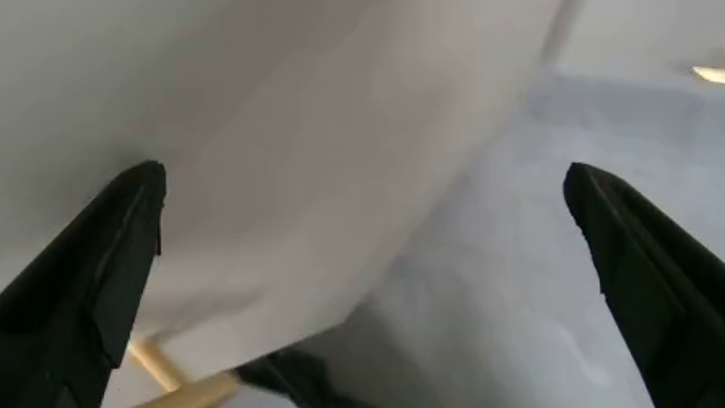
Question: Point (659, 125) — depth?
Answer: 75.0 cm

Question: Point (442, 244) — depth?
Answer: 77.6 cm

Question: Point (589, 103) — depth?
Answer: 77.1 cm

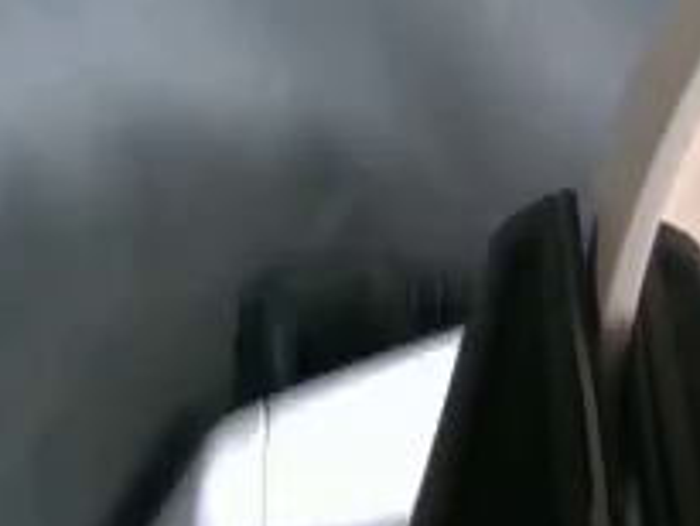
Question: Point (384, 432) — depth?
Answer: 51.3 cm

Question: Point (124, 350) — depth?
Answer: 71.9 cm

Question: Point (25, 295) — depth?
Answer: 69.9 cm

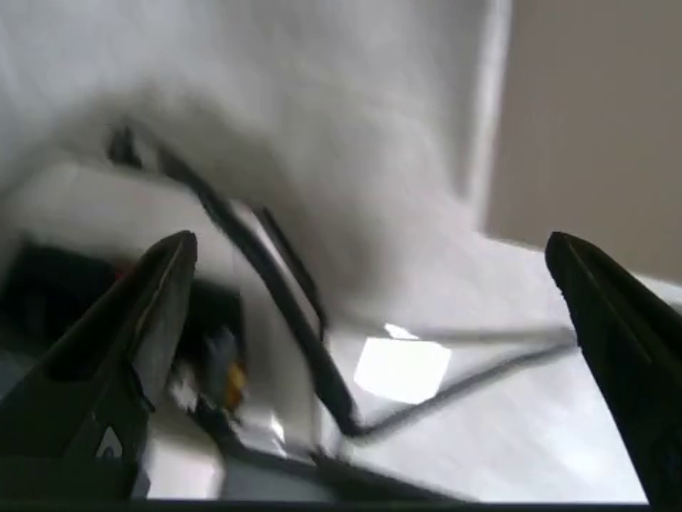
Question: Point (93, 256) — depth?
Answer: 52.4 cm

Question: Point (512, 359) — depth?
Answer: 78.0 cm

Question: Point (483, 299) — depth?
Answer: 77.3 cm

